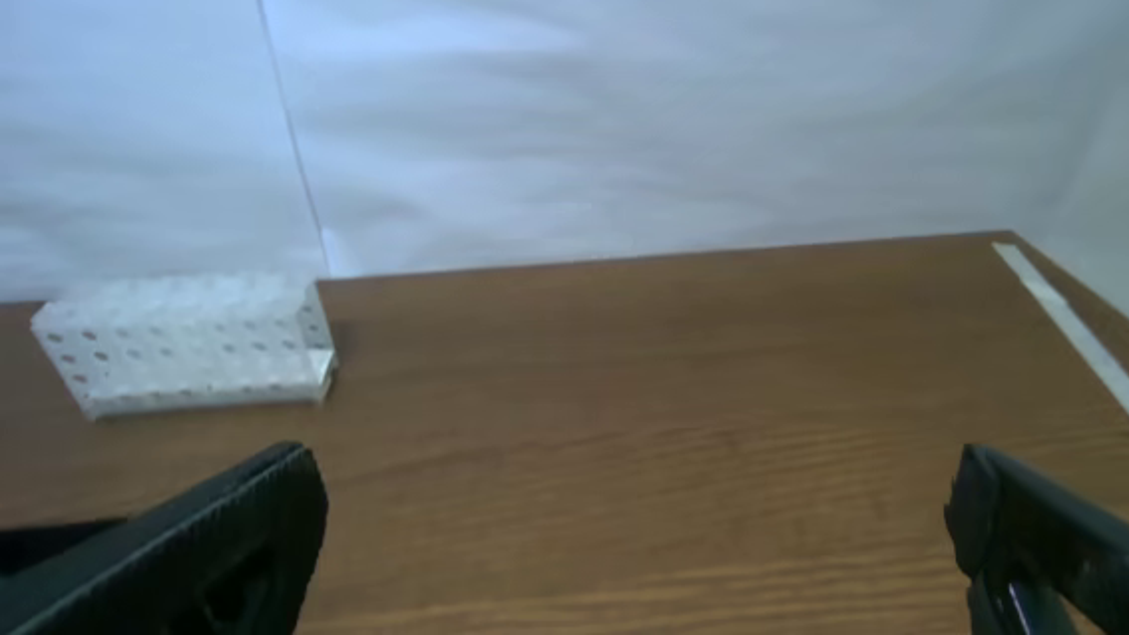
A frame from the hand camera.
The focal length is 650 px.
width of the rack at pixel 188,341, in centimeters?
10.1 centimeters
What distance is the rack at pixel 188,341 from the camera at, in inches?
18.7 inches
